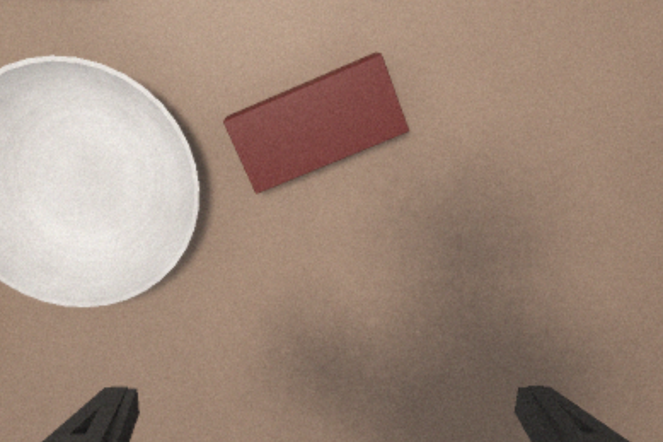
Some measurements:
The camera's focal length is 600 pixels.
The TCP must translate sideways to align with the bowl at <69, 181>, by 15.9 centimetres to the left.
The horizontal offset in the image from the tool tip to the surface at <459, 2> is 10.7 centimetres to the right.
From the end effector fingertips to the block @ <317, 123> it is 28.3 centimetres.
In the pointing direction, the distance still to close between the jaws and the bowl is 30.6 centimetres.
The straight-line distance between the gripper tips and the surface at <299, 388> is 36.9 centimetres.
